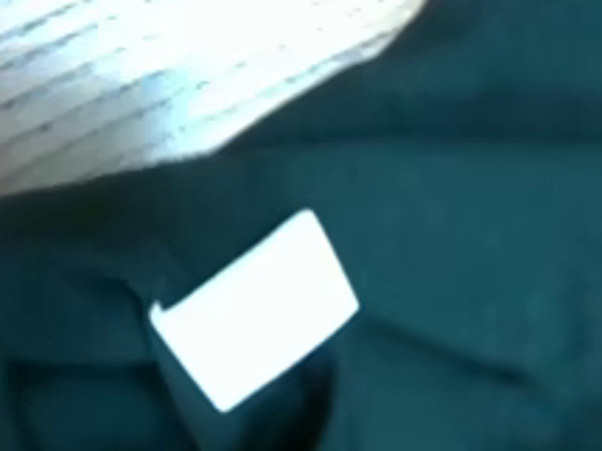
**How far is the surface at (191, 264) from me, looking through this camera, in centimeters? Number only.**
17.9

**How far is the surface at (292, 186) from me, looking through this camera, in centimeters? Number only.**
19.8

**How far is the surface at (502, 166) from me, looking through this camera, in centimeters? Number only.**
21.3

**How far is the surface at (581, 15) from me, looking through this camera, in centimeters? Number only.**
22.6

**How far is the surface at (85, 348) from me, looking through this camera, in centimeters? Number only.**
18.4

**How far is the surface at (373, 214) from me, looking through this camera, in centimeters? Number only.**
20.8

